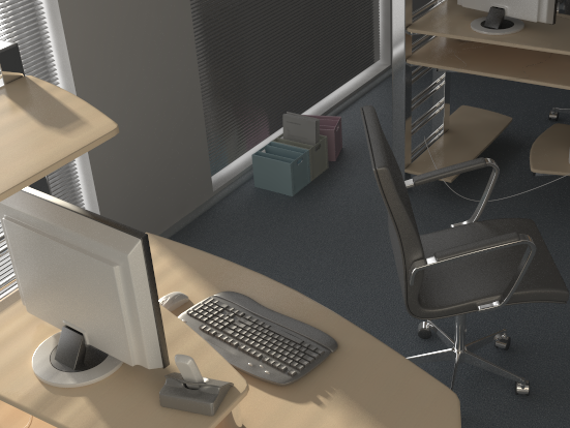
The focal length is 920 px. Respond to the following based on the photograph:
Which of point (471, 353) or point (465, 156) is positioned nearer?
point (471, 353)

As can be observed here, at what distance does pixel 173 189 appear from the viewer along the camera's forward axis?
456 cm

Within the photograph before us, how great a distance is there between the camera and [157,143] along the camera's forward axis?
438 cm

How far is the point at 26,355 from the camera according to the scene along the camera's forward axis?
7.79 ft

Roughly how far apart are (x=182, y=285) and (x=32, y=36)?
1.41 m

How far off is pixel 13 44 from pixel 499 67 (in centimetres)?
253

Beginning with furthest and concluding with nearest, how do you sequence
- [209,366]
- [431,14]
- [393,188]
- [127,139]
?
[431,14], [127,139], [393,188], [209,366]

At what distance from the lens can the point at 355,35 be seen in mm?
5905

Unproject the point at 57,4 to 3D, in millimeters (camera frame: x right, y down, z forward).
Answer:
(-905, -832, 3675)

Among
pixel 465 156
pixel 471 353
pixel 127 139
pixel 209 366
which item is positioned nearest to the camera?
pixel 209 366

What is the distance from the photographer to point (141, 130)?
14.0 ft

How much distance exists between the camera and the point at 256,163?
4.90m

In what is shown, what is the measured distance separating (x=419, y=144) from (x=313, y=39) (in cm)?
89

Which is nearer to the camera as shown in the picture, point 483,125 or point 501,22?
point 501,22

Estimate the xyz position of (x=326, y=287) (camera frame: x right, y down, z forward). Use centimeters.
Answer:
(19, 33, 411)

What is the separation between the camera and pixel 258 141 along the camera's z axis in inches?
206

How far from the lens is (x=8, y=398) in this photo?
2.23 meters

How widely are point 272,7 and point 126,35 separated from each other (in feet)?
4.05

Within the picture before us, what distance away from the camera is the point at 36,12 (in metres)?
3.68

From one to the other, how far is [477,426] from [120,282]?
171cm

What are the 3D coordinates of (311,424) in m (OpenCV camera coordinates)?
(0.07, 0.53, 2.31)

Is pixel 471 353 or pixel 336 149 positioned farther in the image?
pixel 336 149

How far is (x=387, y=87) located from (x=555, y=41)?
2046 millimetres
